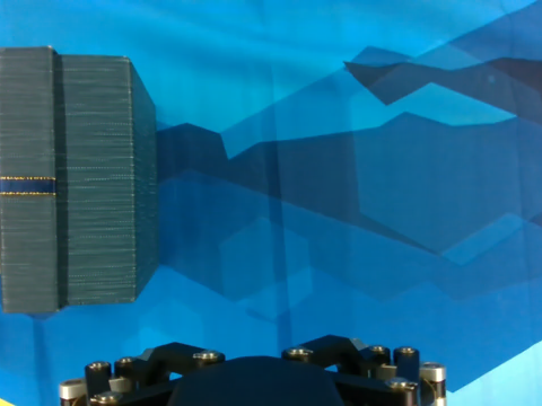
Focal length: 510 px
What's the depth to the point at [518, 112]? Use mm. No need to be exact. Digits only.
448

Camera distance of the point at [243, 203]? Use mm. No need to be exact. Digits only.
438

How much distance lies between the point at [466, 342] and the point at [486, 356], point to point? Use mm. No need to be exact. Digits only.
21

